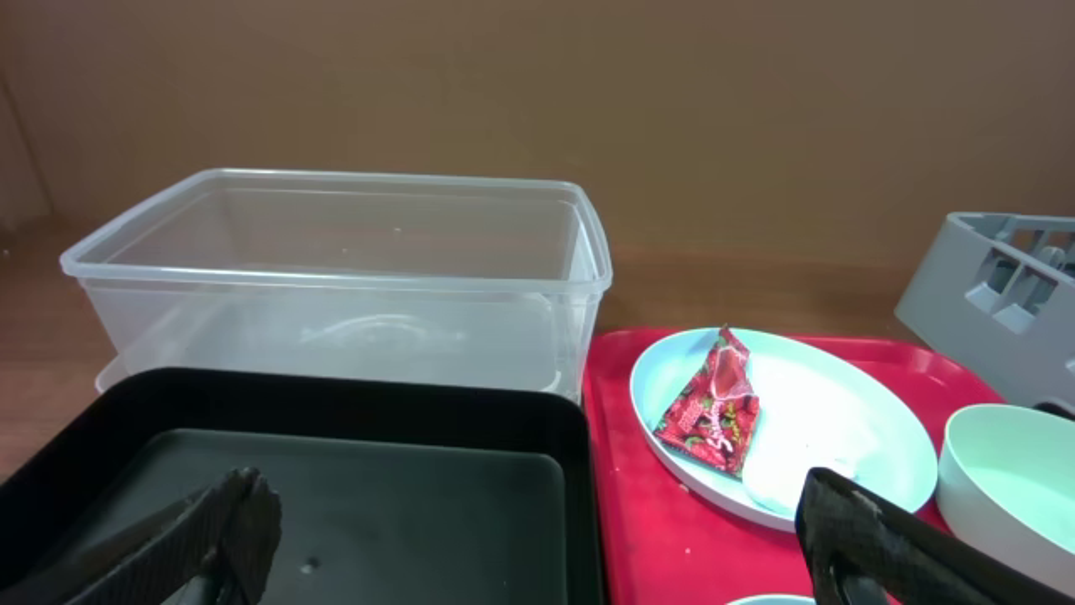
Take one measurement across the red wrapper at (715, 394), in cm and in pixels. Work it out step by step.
Actual span ~ 4.7 cm
Edges: (689, 381), (756, 415)
Span in the image = sqrt((756 - 689)**2 + (415 - 381)**2) = 75 px
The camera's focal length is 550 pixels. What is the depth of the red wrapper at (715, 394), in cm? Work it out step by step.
Depth = focal length * actual span / span in the image = 550 * 4.7 / 75 = 34.5 cm
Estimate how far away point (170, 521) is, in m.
0.071
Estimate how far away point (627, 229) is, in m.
0.619
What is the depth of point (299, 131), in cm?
55.9
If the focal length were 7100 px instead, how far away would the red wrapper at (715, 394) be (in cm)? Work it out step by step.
Depth = focal length * actual span / span in the image = 7100 * 4.7 / 75 = 444.9 cm
